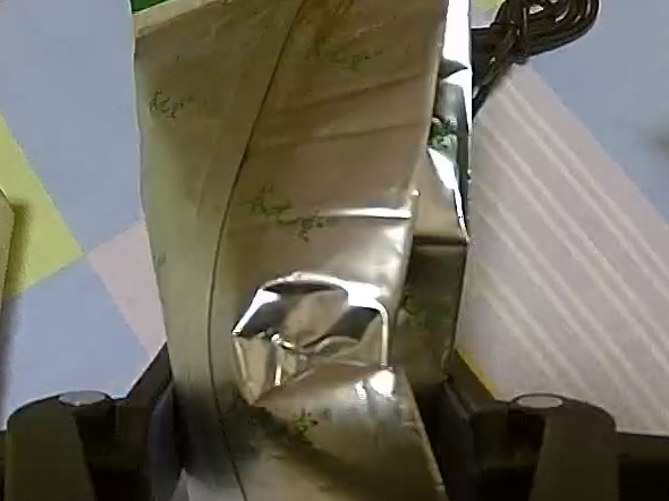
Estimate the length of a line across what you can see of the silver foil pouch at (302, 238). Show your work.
Physical size ≈ 5.1 cm
Edges: (151, 246), (466, 230)
Apparent size = sqrt((466 - 151)^2 + (246 - 230)^2) = 315 px
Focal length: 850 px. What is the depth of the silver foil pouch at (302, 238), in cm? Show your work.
Depth = focal length * physical size / apparent size = 850 * 5.1 / 315 = 13.8 cm
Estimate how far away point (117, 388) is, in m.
0.209
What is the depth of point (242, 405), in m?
0.126
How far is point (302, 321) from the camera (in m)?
0.126
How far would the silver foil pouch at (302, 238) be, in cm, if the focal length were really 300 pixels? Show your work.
Depth = focal length * physical size / apparent size = 300 * 5.1 / 315 = 4.9 cm
